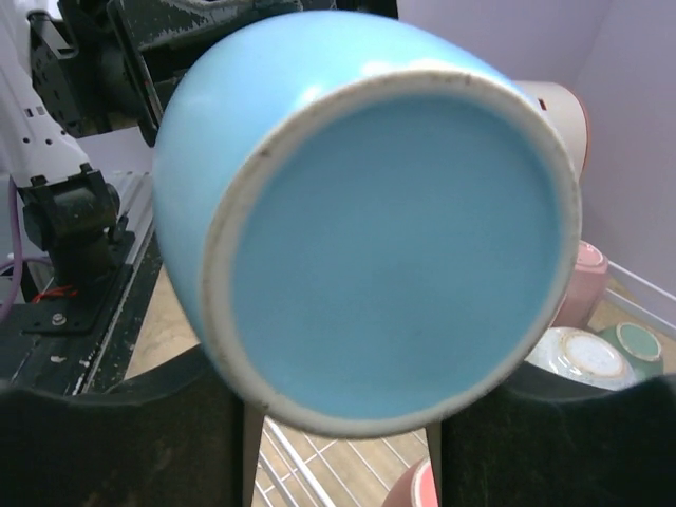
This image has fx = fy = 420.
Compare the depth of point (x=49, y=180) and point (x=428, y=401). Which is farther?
point (x=49, y=180)

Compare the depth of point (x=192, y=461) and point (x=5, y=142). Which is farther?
point (x=5, y=142)

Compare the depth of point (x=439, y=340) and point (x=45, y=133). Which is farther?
point (x=45, y=133)

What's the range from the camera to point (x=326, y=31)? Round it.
6 cm

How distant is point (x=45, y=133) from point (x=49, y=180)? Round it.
5 cm

